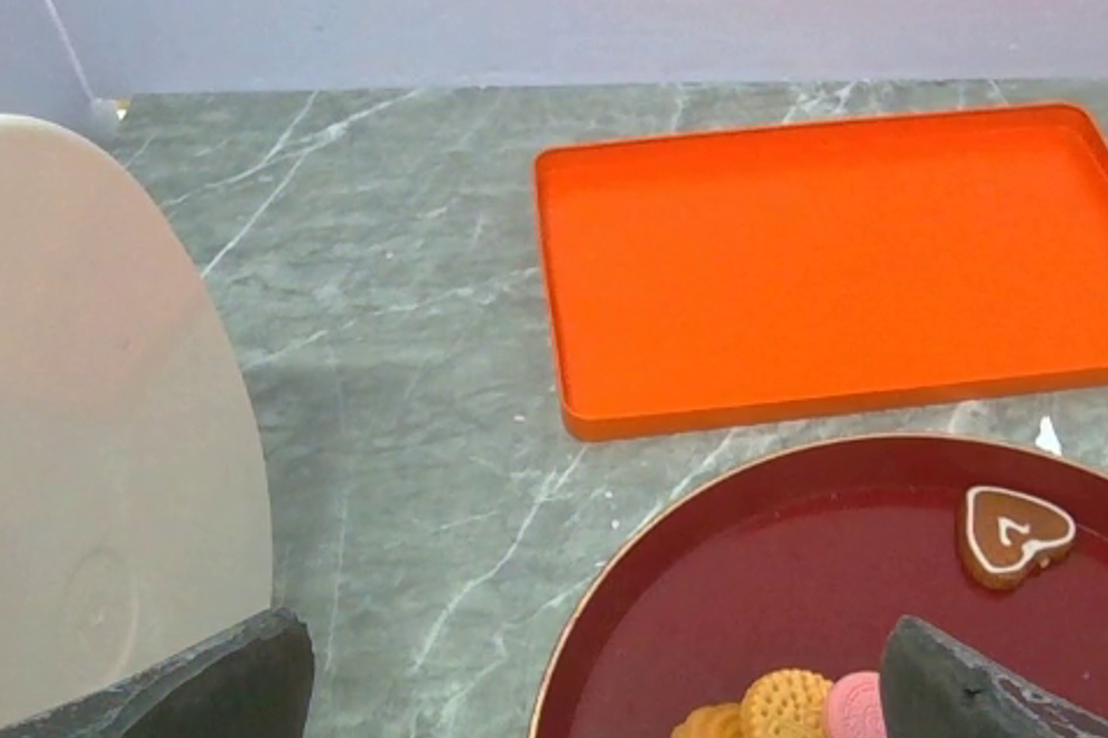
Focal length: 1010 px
If you cut the picture in two and binned the half with the brown heart cookie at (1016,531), which half, left or right, did you bin?
Answer: right
The brown heart cookie sits toward which compass direction, east or west, if this photo was taken with the camera level and looking south?
Answer: west
